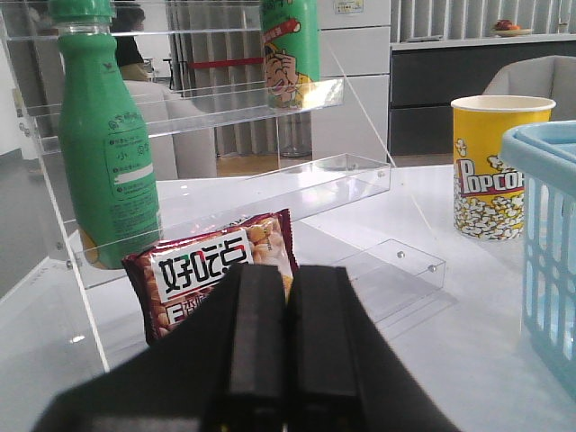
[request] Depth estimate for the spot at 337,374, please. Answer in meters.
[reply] 0.073
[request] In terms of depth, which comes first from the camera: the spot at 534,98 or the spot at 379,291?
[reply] spot at 379,291
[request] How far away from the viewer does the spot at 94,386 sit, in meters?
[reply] 0.064
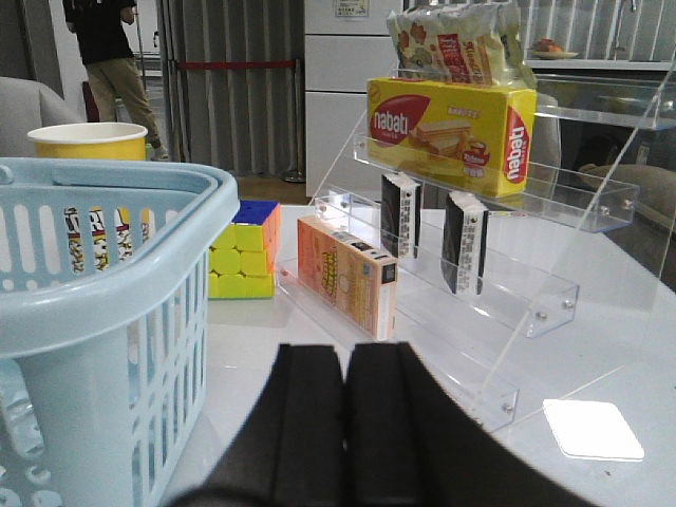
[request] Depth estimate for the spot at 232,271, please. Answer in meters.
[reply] 0.571
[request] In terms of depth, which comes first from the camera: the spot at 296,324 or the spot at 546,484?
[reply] spot at 546,484
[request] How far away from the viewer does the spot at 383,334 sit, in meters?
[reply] 0.497
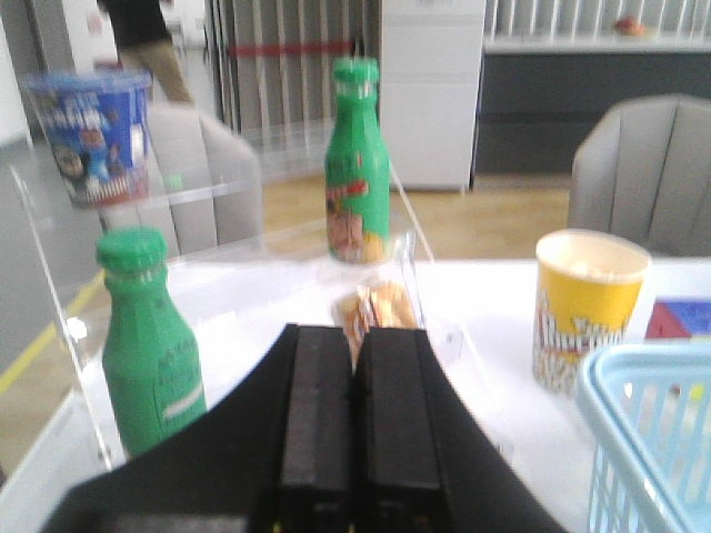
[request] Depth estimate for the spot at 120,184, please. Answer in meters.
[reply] 0.462
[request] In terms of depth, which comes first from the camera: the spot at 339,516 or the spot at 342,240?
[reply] spot at 339,516
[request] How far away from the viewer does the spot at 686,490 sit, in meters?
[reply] 0.487
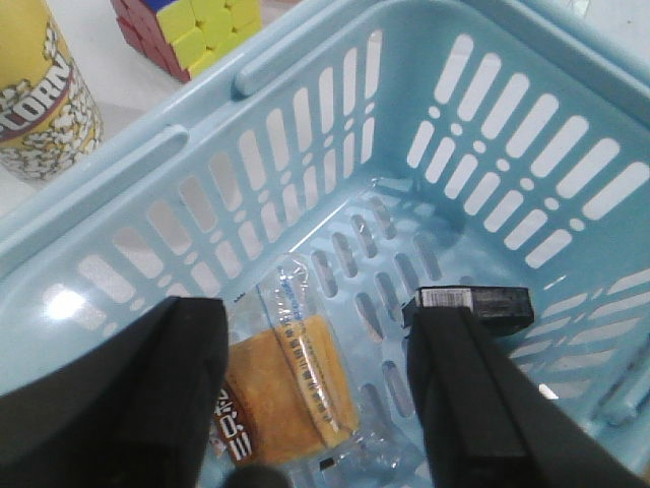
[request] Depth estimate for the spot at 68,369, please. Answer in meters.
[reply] 0.081
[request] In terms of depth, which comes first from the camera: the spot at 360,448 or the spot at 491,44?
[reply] spot at 491,44
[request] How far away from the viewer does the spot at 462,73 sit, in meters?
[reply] 0.296
